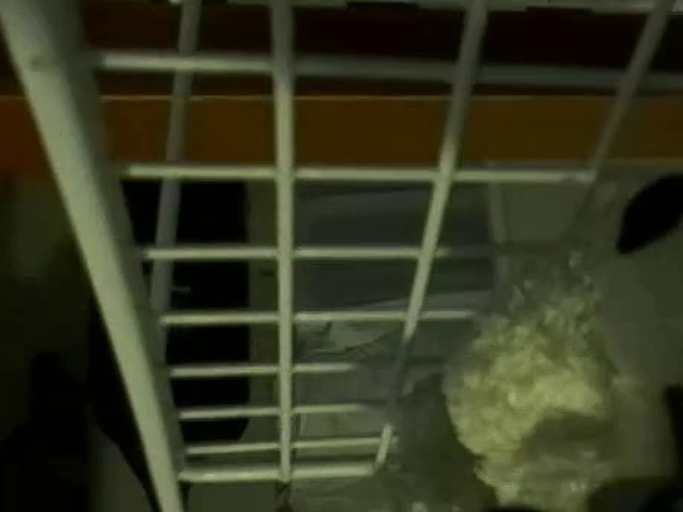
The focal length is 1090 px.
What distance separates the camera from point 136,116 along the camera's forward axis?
0.564 m

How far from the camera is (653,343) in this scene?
0.149 meters

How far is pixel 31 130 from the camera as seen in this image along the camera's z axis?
1.840 ft

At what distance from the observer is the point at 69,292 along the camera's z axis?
82.35 inches
